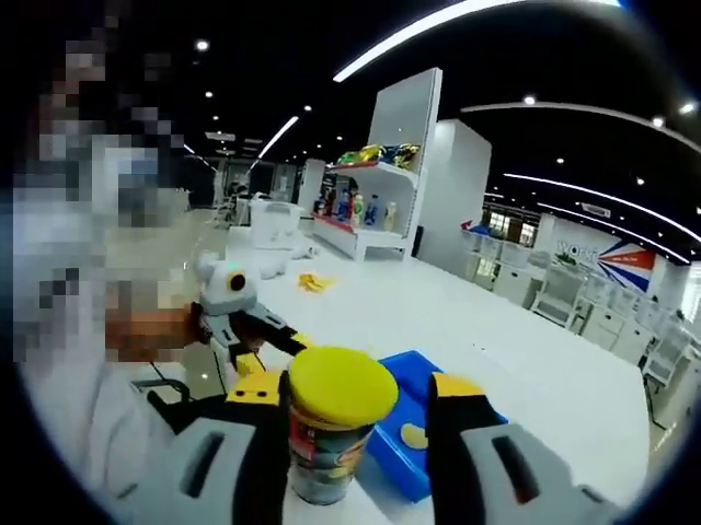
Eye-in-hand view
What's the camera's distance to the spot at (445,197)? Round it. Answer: 2.8 m
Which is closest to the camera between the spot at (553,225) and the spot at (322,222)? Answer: the spot at (322,222)
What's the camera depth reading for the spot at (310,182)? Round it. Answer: 6.8 m
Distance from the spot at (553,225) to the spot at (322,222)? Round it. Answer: 7.5 m
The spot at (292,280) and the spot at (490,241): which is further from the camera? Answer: the spot at (490,241)
